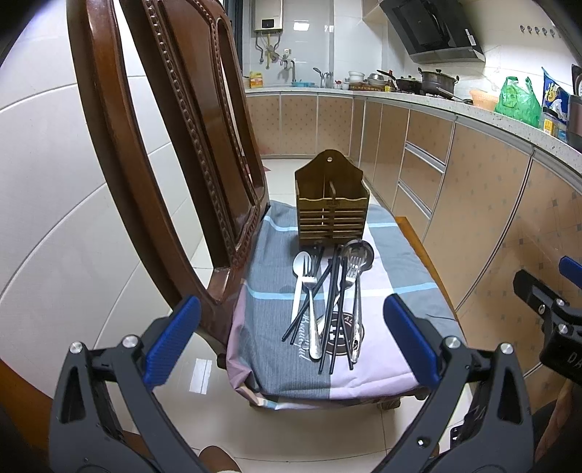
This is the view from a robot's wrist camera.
Query: Should a rope on the checked cloth @ <386, 349> be pulled leftwards to centre it in the frame?
Result: Yes
Query: Sliding the camera sideways to centre the checked cloth @ <386, 349>, which way should it move, left or right?
Result: Right
